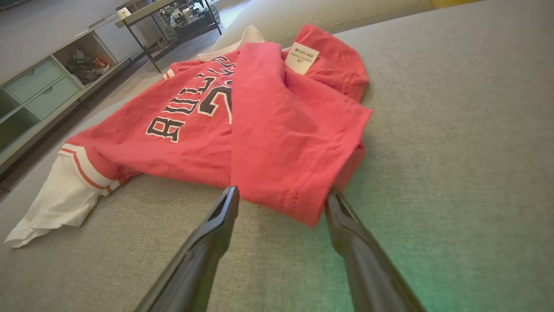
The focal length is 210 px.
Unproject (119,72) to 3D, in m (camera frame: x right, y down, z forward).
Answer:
(-1.611, -0.843, 2.119)

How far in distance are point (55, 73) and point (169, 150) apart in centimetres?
208.9

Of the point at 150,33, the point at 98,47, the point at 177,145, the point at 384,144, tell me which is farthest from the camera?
the point at 150,33

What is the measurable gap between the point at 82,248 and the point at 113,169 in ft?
0.215

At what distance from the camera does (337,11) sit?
1.439ft

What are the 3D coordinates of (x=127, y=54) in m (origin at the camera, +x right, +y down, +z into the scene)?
(-1.396, -0.936, 1.929)

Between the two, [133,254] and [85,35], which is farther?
[85,35]

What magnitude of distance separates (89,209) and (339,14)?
51.3 centimetres

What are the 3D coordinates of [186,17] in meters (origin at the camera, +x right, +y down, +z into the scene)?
(-0.934, -1.405, 2.132)

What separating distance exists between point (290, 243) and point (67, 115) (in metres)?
2.455

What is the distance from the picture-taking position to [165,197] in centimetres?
16.0

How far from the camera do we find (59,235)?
176 mm

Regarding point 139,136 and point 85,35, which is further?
point 85,35

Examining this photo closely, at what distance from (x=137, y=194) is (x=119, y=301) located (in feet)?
0.259

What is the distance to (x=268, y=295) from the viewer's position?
0.311ft

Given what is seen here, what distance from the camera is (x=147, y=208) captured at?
0.159m

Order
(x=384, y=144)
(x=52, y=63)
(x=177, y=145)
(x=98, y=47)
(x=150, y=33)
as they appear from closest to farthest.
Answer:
(x=384, y=144)
(x=177, y=145)
(x=52, y=63)
(x=98, y=47)
(x=150, y=33)

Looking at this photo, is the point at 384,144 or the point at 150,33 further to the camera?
the point at 150,33

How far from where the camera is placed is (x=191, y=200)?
5.91 inches

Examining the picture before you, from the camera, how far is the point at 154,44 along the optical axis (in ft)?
7.280

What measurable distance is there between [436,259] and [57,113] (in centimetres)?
219.8

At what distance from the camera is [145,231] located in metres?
0.144

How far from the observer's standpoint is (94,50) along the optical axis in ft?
5.865
